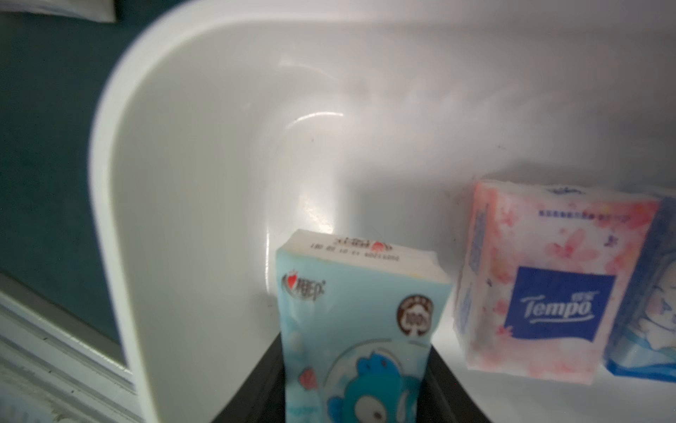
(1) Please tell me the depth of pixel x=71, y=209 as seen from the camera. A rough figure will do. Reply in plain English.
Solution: I'd say 146 mm.
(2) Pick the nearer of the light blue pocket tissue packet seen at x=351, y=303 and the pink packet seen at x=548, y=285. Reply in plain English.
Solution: The light blue pocket tissue packet is nearer.
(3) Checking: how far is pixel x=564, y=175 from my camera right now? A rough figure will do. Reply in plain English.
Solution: 105 mm, roughly.
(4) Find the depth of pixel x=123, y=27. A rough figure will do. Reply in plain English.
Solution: Roughly 115 mm.
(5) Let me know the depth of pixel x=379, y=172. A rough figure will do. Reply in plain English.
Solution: Pixel x=379, y=172 sits about 113 mm away.
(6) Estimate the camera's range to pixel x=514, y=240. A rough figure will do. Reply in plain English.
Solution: 88 mm, roughly.
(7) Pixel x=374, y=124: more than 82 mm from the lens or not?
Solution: yep
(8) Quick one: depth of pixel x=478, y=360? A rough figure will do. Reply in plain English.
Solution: 103 mm or so.
